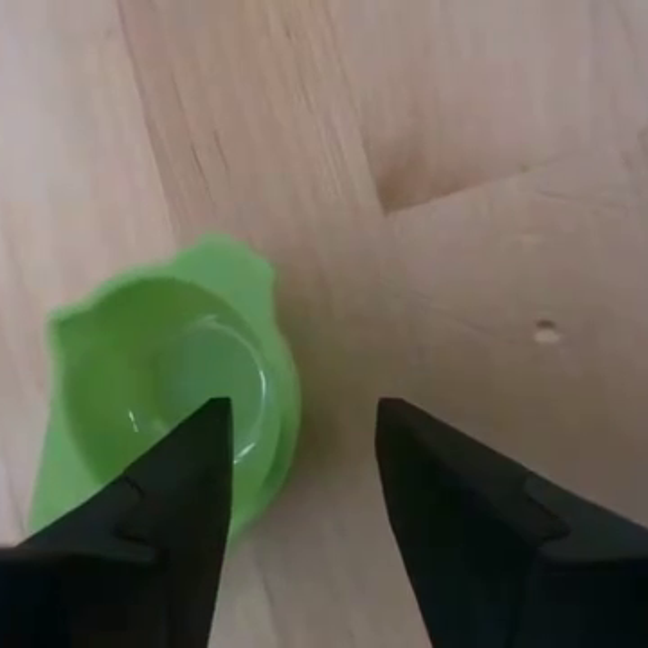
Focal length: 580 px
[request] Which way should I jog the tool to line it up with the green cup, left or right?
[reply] Left
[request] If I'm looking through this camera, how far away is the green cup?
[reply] 12.6 centimeters
